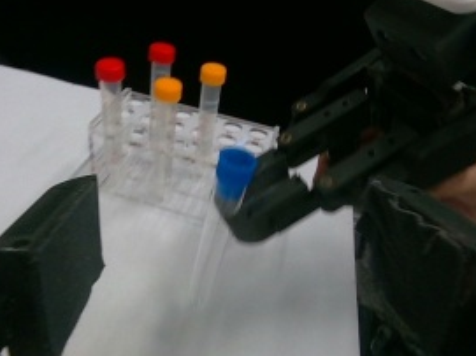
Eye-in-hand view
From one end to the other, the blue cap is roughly 2.2 centimeters.
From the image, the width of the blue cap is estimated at 1.6 centimeters.
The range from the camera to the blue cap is 16.7 centimeters.
